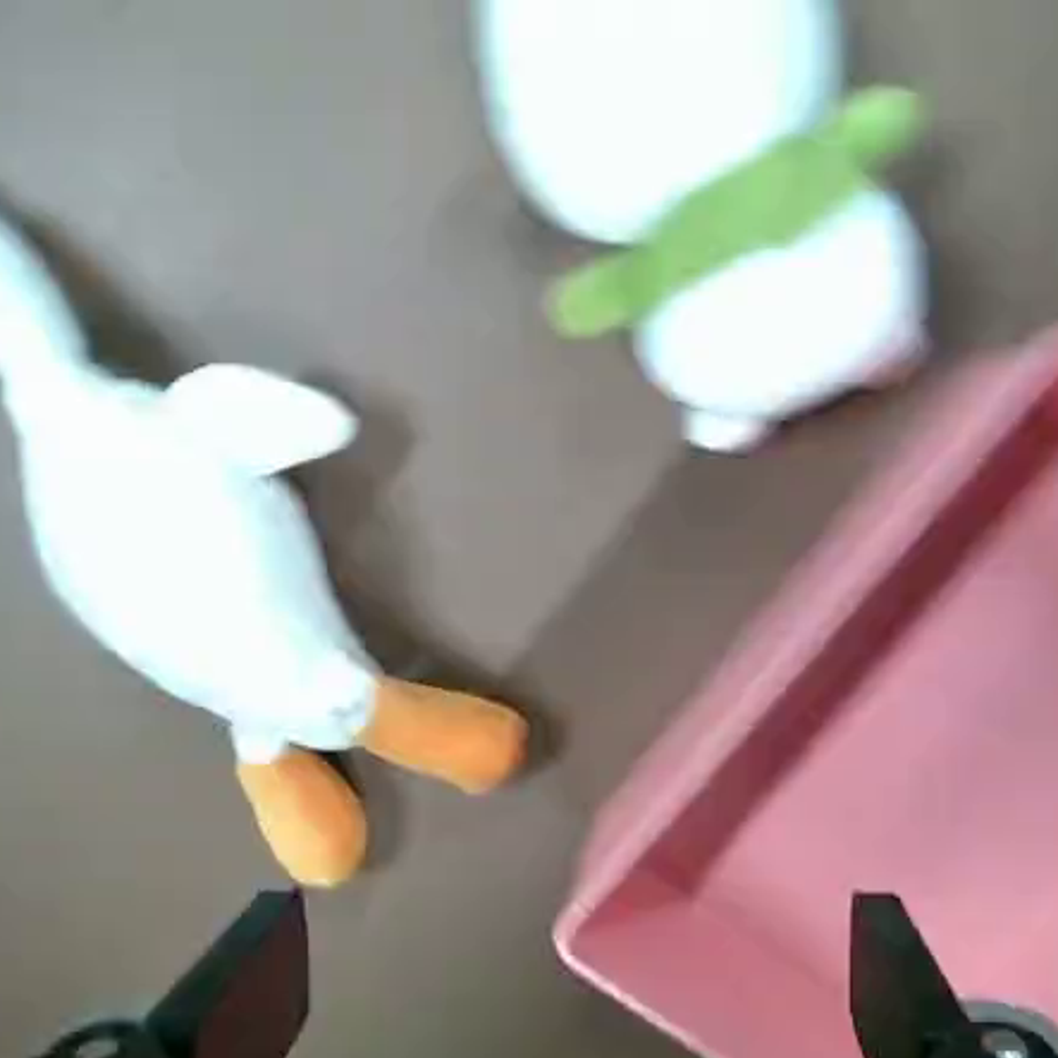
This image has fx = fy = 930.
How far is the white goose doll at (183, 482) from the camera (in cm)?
37.6
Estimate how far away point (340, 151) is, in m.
0.405
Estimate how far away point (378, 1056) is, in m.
0.494
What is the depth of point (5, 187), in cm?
40.6
